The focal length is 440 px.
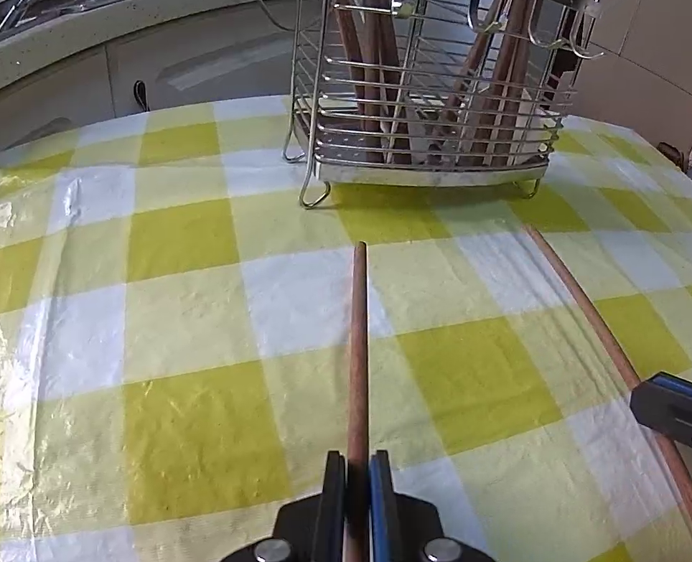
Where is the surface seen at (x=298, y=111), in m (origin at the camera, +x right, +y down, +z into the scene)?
(-0.030, -0.107, 0.262)

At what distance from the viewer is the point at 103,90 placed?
1.404 ft

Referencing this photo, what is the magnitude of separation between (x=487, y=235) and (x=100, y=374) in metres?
0.212

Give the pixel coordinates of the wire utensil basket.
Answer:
(435, 123)

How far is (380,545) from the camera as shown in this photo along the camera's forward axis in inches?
3.02

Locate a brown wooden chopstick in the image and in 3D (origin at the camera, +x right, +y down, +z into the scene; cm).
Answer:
(359,353), at (0.5, 2.7, 16.2)

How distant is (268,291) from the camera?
0.647 feet

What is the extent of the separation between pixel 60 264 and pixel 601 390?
0.277 m

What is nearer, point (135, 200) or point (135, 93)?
point (135, 200)

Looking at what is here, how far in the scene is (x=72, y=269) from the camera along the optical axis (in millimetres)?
199

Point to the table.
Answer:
(1, 331)

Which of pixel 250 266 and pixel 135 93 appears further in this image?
pixel 135 93

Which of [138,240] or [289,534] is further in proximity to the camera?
[138,240]

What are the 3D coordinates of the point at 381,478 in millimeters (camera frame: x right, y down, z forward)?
(9, 48, 100)

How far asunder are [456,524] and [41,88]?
0.504m

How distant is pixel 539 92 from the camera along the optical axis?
231 millimetres

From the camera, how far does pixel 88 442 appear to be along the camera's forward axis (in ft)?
0.447

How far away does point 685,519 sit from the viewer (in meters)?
0.130

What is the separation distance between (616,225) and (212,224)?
27.8cm

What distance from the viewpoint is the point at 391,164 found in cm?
22.7
